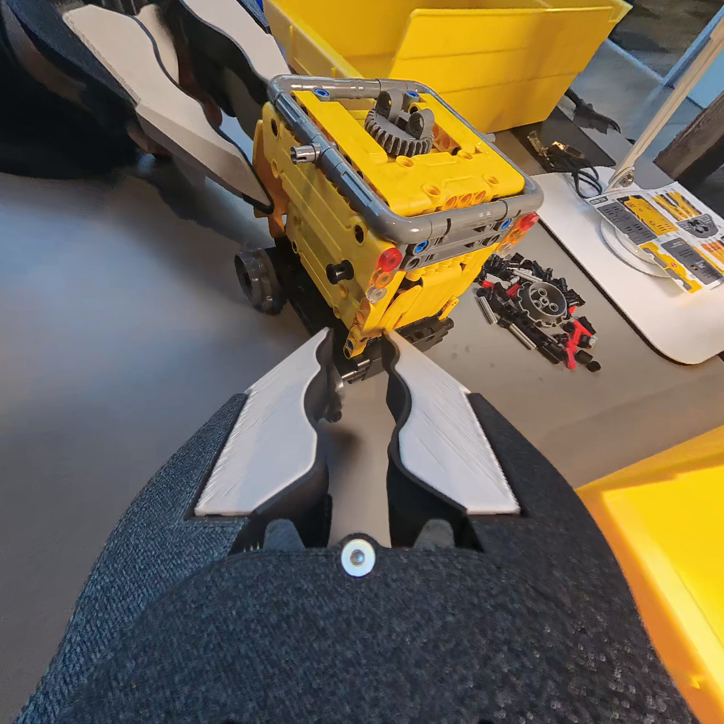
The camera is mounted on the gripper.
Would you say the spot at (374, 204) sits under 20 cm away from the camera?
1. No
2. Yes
2
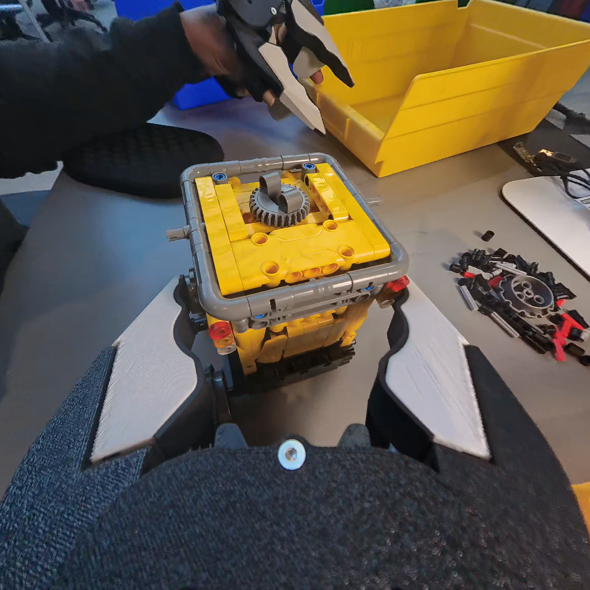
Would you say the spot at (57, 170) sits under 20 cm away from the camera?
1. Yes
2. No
2
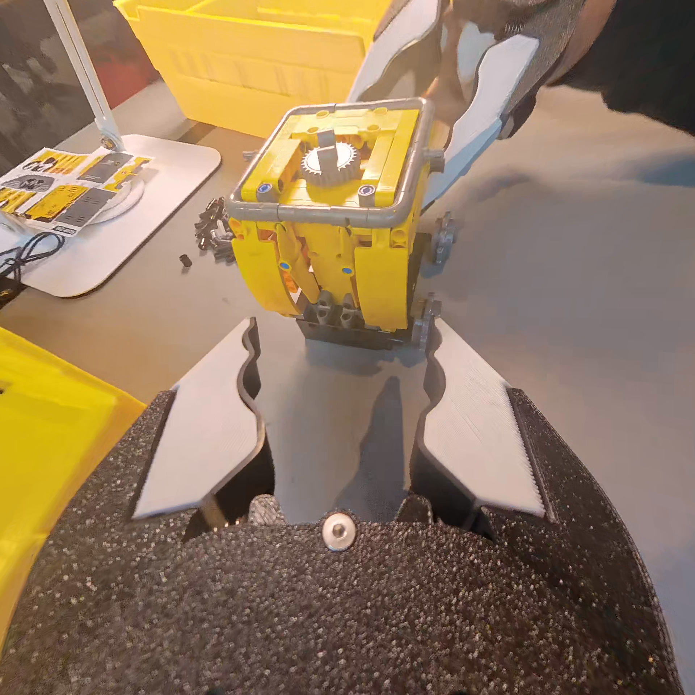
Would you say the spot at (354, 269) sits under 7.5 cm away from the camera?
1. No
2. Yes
1
